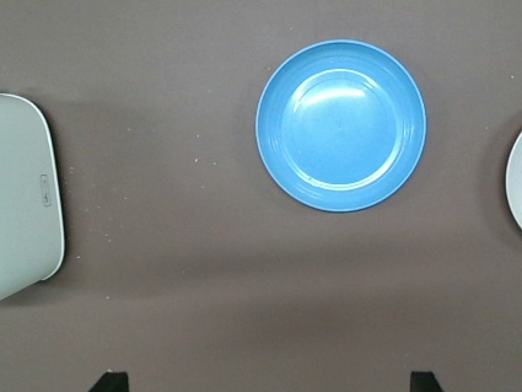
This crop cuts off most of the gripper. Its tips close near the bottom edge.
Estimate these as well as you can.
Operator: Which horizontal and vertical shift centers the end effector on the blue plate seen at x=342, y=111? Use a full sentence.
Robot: To aim the arm at the blue plate seen at x=342, y=111, jog it 2.3 inches right and 5.3 inches up.
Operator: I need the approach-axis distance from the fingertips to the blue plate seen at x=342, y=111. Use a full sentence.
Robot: The forward distance from the fingertips along the tool axis to the blue plate seen at x=342, y=111 is 16.3 inches.
